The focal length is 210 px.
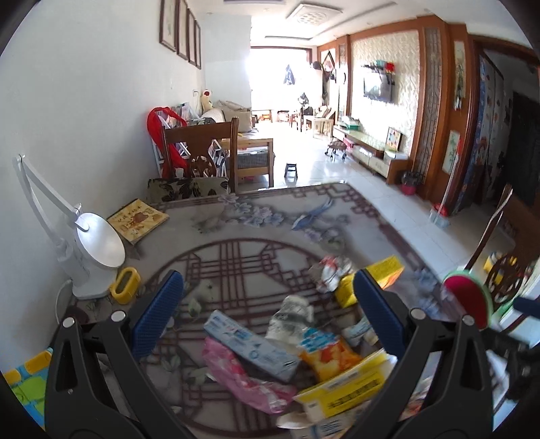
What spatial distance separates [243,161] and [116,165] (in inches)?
64.06

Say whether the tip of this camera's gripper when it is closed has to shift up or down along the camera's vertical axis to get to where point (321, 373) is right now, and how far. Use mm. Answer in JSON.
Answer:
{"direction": "down", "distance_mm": 176}

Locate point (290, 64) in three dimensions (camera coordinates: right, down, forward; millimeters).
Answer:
(582, -3848, 4426)

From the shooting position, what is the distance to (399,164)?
7.601 ft

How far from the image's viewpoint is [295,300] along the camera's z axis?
304 mm

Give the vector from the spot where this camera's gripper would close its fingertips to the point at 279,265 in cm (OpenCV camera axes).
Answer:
(2.5, 8.0, 30.7)

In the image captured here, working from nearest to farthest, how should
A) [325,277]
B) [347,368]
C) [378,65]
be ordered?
1. [347,368]
2. [325,277]
3. [378,65]

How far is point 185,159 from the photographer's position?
3.452ft

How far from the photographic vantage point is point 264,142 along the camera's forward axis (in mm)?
2099

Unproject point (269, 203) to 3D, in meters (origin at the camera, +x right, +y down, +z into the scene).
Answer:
(0.002, -0.028, 0.655)

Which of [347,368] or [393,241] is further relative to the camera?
[393,241]

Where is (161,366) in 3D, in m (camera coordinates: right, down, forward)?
(-0.177, 0.254, 0.237)

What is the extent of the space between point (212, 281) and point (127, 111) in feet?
2.840

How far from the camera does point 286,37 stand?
3517 millimetres

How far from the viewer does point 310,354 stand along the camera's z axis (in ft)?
0.733

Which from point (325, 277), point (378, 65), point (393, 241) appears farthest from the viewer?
point (378, 65)

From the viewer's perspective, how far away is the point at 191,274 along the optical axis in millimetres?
415

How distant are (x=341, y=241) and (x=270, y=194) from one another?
301mm

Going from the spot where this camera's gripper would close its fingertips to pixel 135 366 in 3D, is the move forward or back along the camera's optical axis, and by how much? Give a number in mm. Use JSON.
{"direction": "back", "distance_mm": 92}

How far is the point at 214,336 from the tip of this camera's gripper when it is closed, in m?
0.204

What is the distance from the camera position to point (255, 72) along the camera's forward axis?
438.2 centimetres

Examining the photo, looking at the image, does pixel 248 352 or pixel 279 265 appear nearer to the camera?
pixel 248 352

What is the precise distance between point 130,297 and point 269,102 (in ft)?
18.087

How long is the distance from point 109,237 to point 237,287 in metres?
0.355

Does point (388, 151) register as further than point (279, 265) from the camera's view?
Yes

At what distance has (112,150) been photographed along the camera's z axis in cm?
62.8

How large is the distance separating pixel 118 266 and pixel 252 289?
1.072 ft
